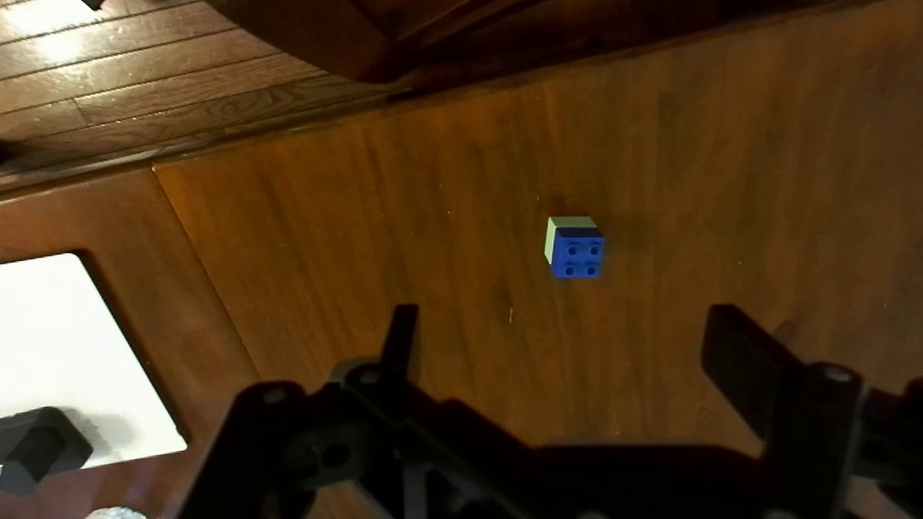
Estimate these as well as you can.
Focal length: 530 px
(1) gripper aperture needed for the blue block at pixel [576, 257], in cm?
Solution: about 4.6 centimeters
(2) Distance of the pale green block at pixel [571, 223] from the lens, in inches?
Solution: about 15.7 inches
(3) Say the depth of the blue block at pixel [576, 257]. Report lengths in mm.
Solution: about 382 millimeters
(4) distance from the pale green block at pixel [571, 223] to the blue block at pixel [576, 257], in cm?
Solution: about 3.0 centimeters
